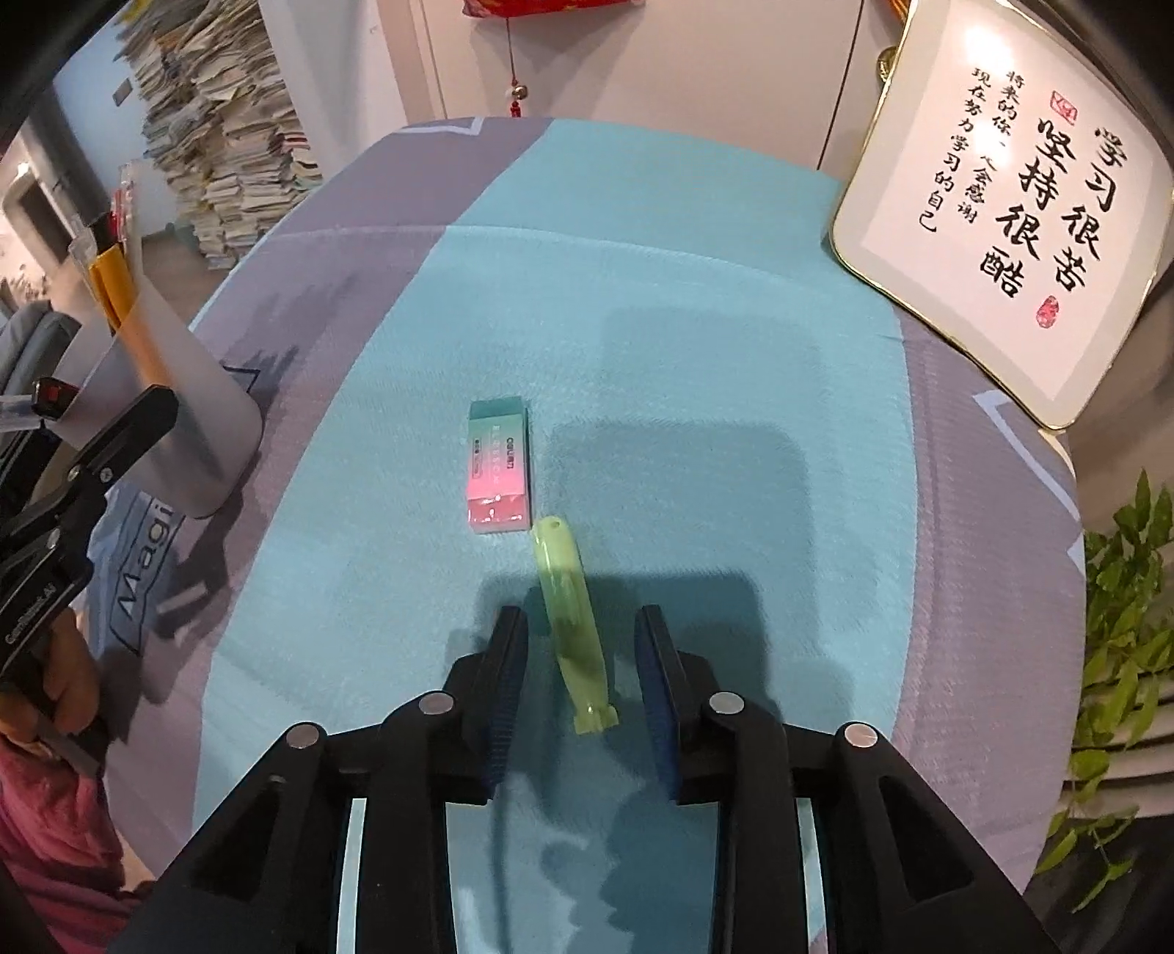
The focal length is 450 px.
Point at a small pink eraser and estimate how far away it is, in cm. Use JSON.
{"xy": [499, 488], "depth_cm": 14.5}
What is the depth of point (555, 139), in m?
0.261
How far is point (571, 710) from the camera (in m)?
0.128
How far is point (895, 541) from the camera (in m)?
0.144
